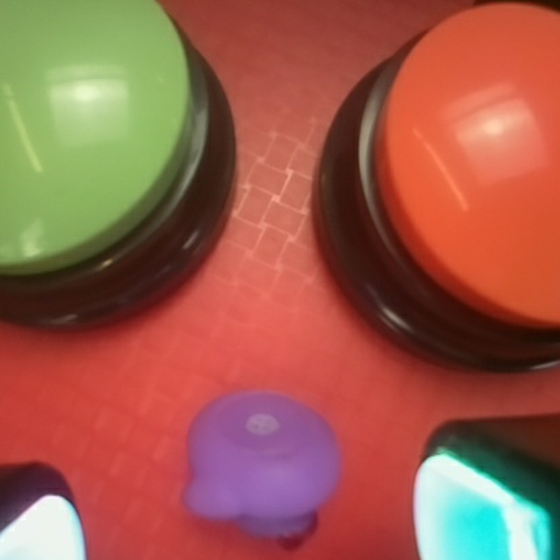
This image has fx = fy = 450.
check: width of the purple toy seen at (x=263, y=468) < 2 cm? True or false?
False
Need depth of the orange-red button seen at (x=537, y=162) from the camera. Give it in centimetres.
Around 8.2 cm
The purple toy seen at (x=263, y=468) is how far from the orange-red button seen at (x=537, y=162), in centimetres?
Around 7.7 cm
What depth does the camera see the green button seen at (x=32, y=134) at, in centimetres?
Around 8.4 cm
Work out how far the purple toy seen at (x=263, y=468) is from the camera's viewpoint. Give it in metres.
Around 0.082 m
